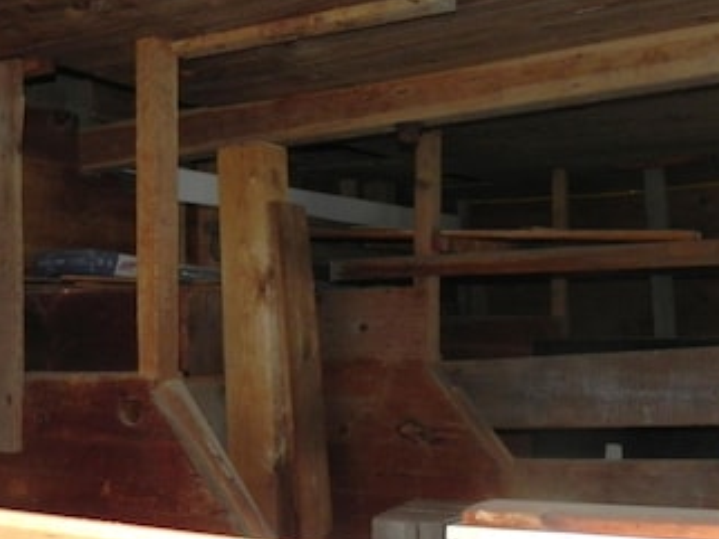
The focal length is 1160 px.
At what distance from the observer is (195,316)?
3.36m

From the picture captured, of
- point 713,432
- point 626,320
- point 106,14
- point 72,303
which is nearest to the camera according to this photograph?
point 106,14

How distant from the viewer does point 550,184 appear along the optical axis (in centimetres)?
694

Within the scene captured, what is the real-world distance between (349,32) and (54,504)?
1.55 m

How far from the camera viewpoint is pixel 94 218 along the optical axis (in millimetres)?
4514

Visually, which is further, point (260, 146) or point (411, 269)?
point (411, 269)

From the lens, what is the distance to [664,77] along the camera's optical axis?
3.20m

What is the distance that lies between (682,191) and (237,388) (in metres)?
4.33

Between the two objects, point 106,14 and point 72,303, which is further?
point 72,303

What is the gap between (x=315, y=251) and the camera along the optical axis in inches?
238

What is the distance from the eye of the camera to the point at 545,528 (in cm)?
126

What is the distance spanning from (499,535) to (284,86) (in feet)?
9.01

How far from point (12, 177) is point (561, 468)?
1902 mm

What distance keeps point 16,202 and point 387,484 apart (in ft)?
4.81

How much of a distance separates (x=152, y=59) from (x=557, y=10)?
1.09 metres

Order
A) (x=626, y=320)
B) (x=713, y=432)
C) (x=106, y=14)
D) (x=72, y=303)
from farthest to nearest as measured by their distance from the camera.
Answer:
1. (x=626, y=320)
2. (x=713, y=432)
3. (x=72, y=303)
4. (x=106, y=14)

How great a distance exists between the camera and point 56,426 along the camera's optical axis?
320 cm

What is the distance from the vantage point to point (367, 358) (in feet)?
12.6

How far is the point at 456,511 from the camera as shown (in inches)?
119

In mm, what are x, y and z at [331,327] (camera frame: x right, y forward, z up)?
(-96, 3929, -197)

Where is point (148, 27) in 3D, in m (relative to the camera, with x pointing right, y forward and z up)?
(-0.57, 3.15, 0.65)

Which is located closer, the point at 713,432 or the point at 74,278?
the point at 74,278

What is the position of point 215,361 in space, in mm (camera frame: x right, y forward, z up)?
(-427, 3414, -271)
